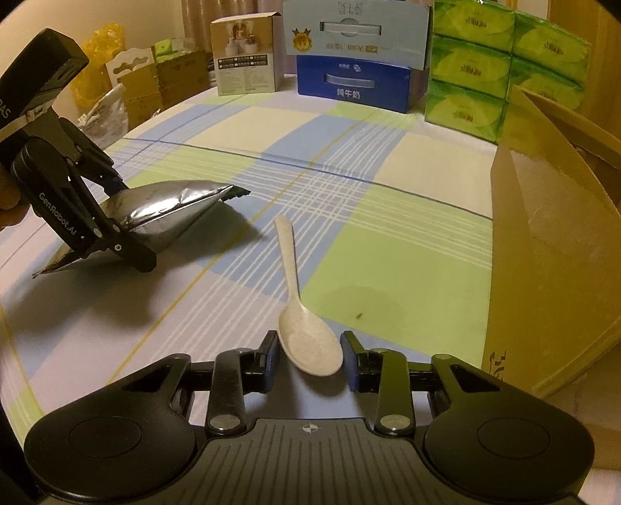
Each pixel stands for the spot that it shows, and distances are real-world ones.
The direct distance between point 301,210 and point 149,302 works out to 15.2cm.
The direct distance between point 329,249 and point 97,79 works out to 160.3cm.
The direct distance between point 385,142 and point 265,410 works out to 34.8cm.
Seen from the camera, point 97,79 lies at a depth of 92.2cm.
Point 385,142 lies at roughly 35.5cm from the camera.
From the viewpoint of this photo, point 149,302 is 18.9cm away.
